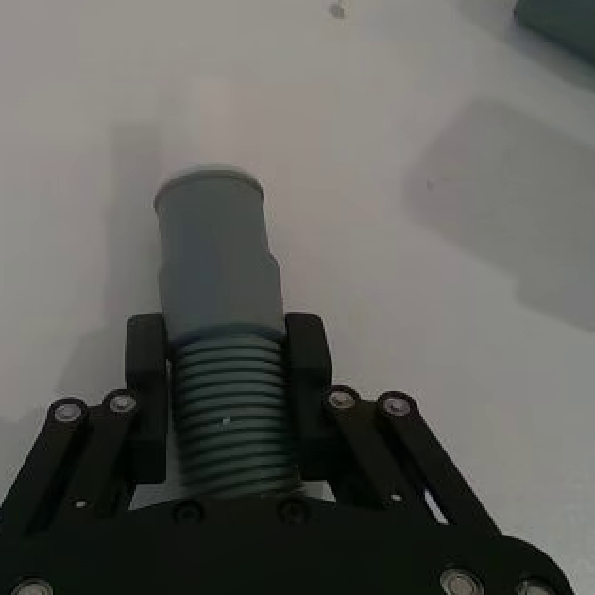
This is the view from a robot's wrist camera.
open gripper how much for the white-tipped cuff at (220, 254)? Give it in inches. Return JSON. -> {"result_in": 0.9}
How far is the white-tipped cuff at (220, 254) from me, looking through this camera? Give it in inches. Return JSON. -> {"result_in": 6.4}
